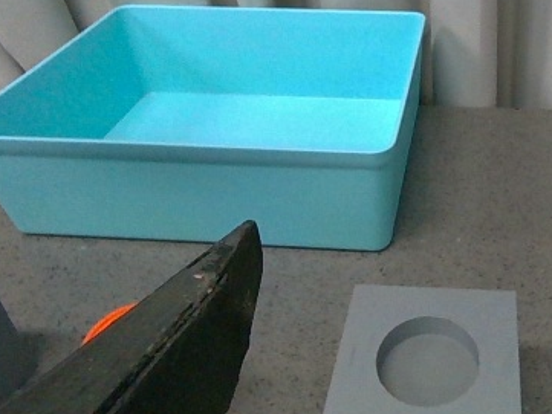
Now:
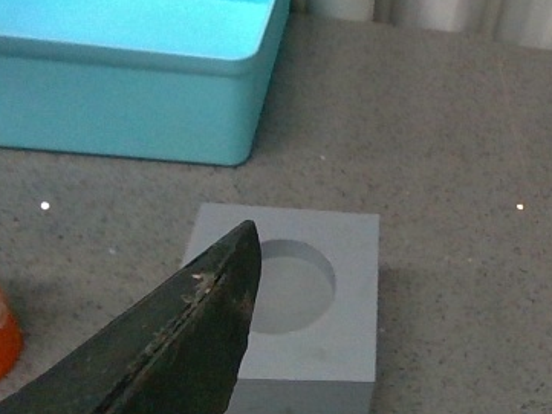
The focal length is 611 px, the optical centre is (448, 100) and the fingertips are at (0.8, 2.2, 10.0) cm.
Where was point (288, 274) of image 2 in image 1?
[435, 350]
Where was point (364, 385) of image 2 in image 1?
out of view
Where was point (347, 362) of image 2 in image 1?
out of view
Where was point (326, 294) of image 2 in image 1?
[471, 368]
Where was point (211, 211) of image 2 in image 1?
[360, 293]
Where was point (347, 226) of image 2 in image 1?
[486, 304]
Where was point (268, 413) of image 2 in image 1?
out of view
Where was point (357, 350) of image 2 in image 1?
out of view
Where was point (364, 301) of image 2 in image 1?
[507, 376]
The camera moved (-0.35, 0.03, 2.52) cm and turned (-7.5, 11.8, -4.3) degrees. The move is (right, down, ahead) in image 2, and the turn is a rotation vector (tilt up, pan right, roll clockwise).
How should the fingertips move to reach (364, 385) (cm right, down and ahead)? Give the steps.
Match in image 1: out of view, so can't triangulate
Depth ≈ 24.7 cm
Right of the camera = (x - centre x) · depth / focal length = (364 - 448) · 24.7 / 611 = -3.4 cm
Down from the camera = (y - centre y) · depth / focal length = (385 - 100) · 24.7 / 611 = 11.5 cm
From the fingertips = (right, down, depth) - fingertips = (-3.4, 11.5, 24.7) - (0.8, 2.2, 10.0) = (-4.2, 9.3, 14.7) cm
Between the fingers? no
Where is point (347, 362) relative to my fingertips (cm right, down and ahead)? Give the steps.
Match in image 1: out of view, so can't triangulate
Depth ≈ 24.9 cm
Right of the camera = (x - centre x) · depth / focal length = (347 - 448) · 24.9 / 611 = -4.1 cm
Down from the camera = (y - centre y) · depth / focal length = (362 - 100) · 24.9 / 611 = 10.7 cm
From the fingertips = (right, down, depth) - fingertips = (-4.1, 10.7, 24.9) - (0.8, 2.2, 10.0) = (-4.9, 8.5, 14.9) cm
Between the fingers? no
